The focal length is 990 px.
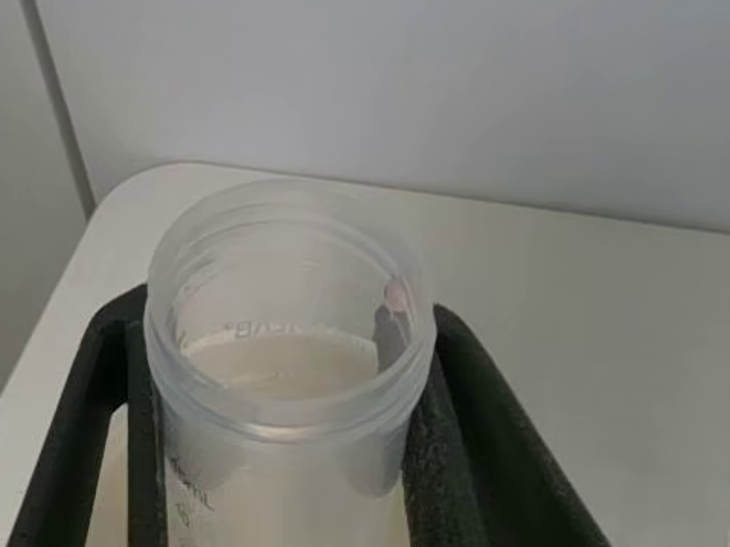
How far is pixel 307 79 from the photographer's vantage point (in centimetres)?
32.7

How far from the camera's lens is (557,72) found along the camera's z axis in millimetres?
304

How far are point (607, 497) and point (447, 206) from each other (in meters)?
0.116

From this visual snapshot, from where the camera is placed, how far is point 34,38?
0.340m

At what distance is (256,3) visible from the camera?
12.10 inches

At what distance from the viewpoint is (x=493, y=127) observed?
12.81 inches

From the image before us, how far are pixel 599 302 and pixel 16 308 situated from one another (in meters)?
0.285

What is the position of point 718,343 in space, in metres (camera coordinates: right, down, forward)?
(0.101, 0.021, 0.307)

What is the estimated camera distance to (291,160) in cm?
35.7

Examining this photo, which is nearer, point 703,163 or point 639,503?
point 639,503

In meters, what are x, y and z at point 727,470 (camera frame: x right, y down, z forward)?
(0.095, 0.053, 0.279)

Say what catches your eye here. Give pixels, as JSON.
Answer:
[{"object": "emptied test tube", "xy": [279, 482]}]

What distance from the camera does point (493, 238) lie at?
339 mm

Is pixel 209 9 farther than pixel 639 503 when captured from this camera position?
Yes

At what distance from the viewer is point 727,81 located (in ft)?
0.970

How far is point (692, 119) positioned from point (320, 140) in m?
0.115

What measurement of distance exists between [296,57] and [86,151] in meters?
0.104
